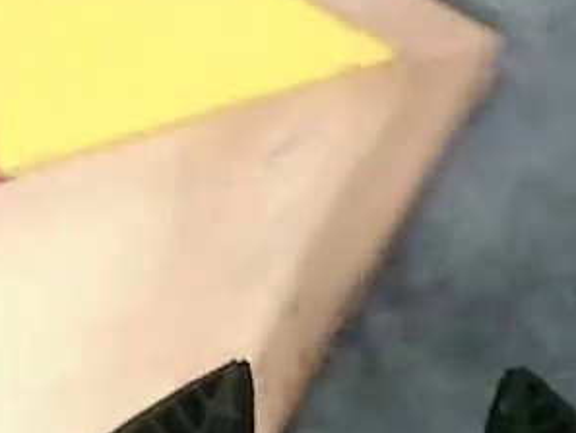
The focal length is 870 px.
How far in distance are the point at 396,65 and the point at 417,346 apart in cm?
5.0

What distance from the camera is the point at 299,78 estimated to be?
0.154m

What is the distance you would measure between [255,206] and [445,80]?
0.040m

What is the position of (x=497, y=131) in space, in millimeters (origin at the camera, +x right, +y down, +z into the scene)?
(37, -15, 155)

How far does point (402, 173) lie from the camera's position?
0.498 ft

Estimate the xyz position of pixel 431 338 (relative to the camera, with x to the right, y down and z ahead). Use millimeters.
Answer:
(26, 22, 154)

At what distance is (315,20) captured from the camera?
0.154 metres

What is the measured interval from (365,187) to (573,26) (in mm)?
47

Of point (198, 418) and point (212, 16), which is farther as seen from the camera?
point (212, 16)

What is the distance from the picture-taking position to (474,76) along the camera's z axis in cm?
14.9

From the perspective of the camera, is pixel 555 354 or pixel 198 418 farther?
pixel 555 354

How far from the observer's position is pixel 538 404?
0.114m

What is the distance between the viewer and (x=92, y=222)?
6.22 inches

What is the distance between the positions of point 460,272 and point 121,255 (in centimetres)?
6.1

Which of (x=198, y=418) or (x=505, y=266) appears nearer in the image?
(x=198, y=418)

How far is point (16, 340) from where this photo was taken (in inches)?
6.22

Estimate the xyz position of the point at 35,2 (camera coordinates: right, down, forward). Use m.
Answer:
(-0.045, -0.038, 0.161)

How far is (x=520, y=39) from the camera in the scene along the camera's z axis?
6.13 inches

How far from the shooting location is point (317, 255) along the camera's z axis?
0.152 m

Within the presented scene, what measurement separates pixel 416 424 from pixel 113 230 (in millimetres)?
64
